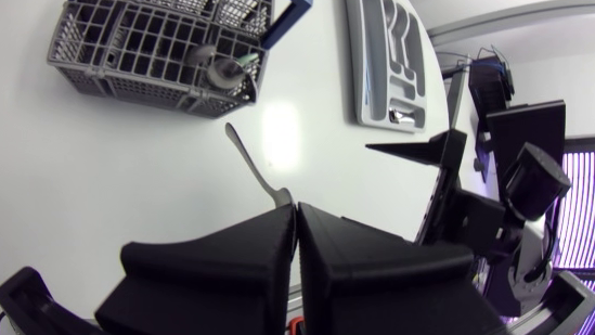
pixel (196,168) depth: 31 cm
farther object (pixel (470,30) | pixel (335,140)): pixel (470,30)
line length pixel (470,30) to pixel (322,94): 71 cm
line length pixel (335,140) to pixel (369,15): 33 cm
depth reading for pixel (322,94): 43 cm
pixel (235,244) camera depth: 6 cm
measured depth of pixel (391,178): 56 cm
